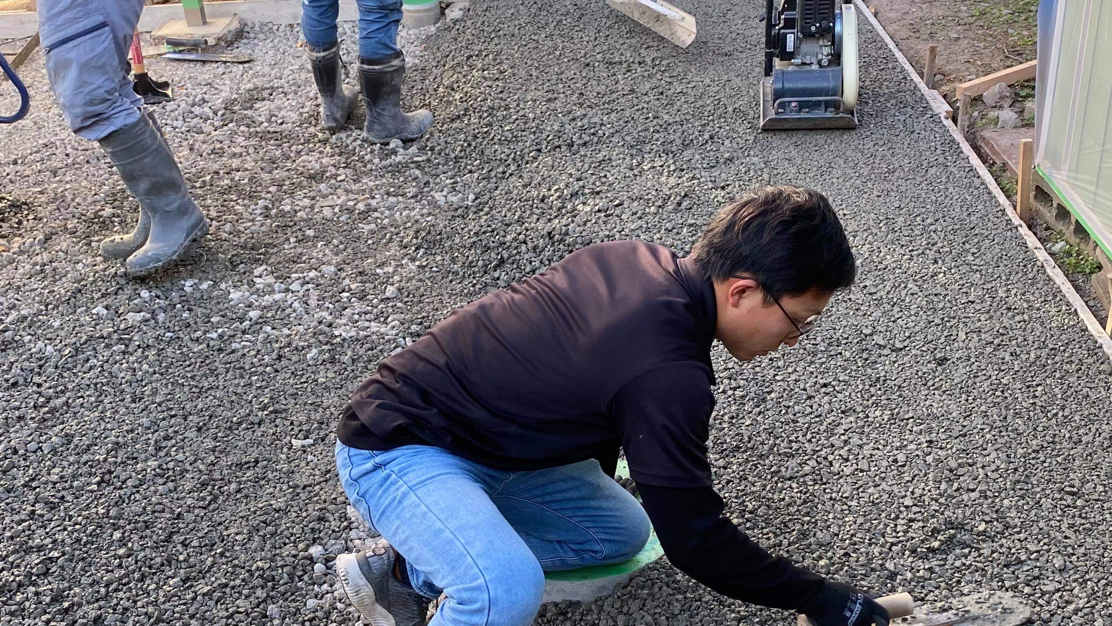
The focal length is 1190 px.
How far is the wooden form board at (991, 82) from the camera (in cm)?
498.0
